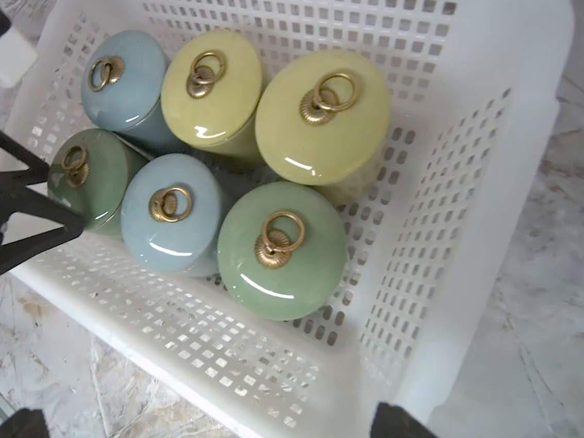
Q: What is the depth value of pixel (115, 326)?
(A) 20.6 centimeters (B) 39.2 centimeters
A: (A)
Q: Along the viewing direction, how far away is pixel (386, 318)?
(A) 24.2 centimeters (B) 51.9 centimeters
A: (A)
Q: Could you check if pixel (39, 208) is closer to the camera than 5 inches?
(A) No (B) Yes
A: (A)
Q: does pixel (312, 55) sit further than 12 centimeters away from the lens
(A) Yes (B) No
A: (A)
